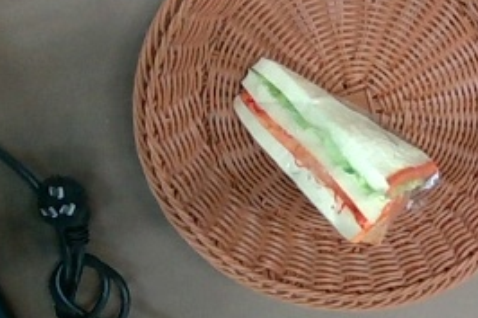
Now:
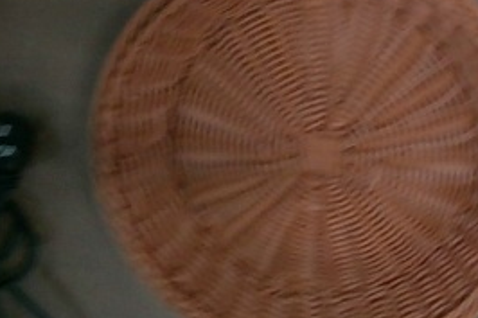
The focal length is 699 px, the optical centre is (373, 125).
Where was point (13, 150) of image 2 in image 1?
[73, 208]
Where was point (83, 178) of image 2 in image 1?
[145, 210]
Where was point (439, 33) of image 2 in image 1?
out of view
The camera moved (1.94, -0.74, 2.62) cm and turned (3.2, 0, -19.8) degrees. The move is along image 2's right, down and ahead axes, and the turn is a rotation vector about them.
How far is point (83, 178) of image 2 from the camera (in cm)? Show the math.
Same point in image 1: (145, 210)
Lens distortion: small
With the camera's turn undone = (145, 210) rotated by (-3.2, 0, 19.8) degrees = (122, 166)
Shift in x = 122 - 83 = 39 px
Pixels from centre = 122 - 373 = -251 px
Depth = (focal length * move right - pixels from centre * move ahead) / shift = (699 * 1.94 - (-251) * 2.62) / 39 = (1356.06 - (-657.62)) / 39 = 2013.68 / 39 = 51.6 cm
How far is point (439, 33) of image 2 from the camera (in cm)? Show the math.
Same point in image 1: out of view, so can't triangulate
Estimated depth: about 44.7 cm
